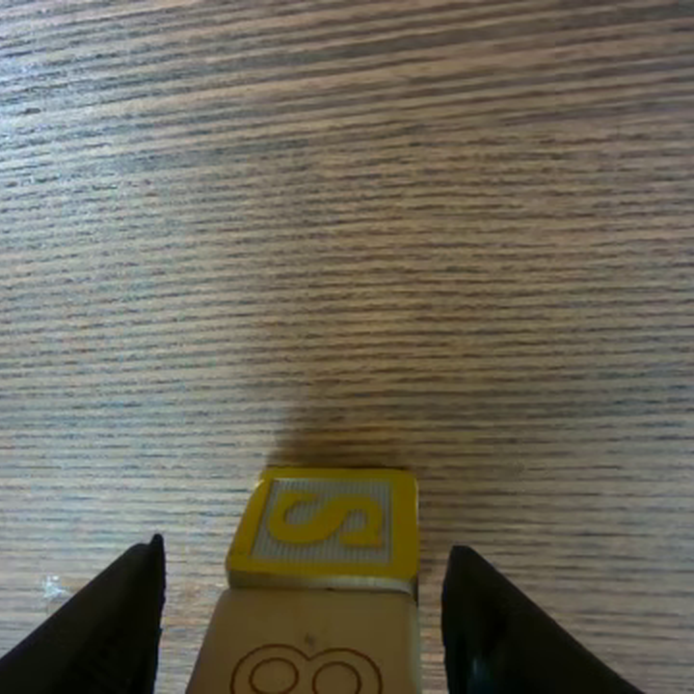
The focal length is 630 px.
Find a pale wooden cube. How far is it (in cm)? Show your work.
Position in the image: (297, 642)
Edges: (205, 641), (417, 641)
Apparent size = 417 - 205 = 212 px
Real size: about 2.9 cm
Depth = focal length * real size / apparent size = 630 * 2.9 / 212 = 8.6 cm
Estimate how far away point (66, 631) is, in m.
0.066
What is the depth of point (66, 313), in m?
0.118
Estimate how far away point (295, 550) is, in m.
0.099
